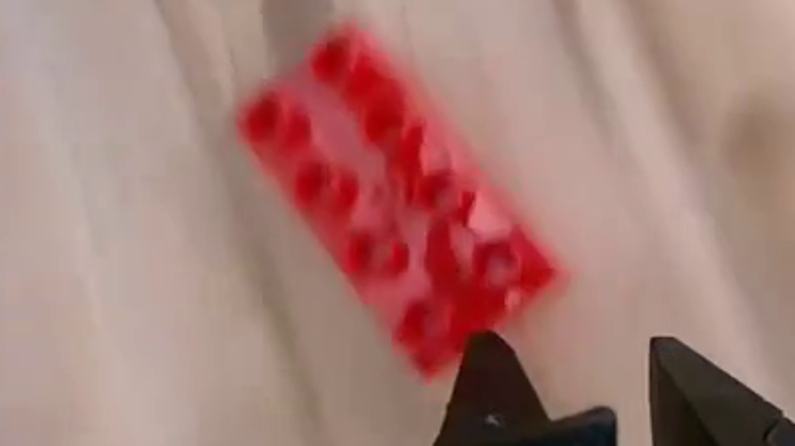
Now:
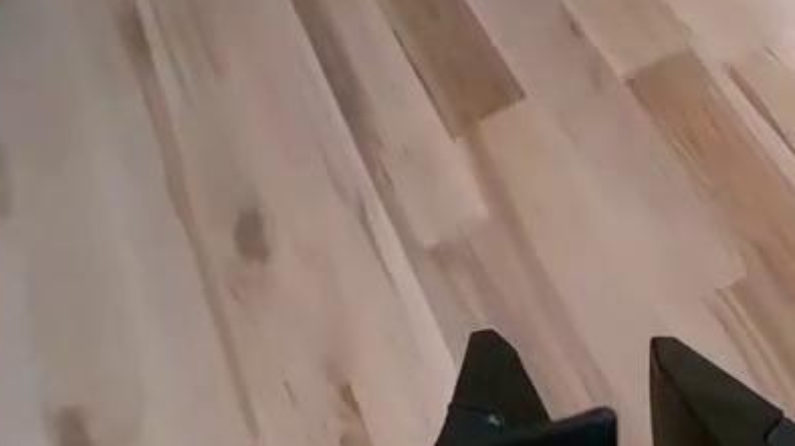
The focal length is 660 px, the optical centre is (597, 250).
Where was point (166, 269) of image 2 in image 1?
[105, 56]
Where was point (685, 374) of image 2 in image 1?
on the gripper
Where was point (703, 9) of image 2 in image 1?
out of view
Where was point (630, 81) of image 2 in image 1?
out of view
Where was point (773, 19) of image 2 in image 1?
out of view
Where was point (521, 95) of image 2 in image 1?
out of view
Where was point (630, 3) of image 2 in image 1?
out of view
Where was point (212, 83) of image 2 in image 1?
out of view
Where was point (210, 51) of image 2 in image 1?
out of view
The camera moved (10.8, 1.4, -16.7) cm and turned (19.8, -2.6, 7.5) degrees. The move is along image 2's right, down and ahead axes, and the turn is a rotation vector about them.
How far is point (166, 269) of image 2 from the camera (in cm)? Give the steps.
Match in image 1: (105, 56)
Lens distortion: too large to triangulate
Depth by eye ≈ 32.2 cm
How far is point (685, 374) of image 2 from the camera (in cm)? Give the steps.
Match in image 1: it moves with the camera, so can't triangulate
Depth by eye ≈ 9.2 cm
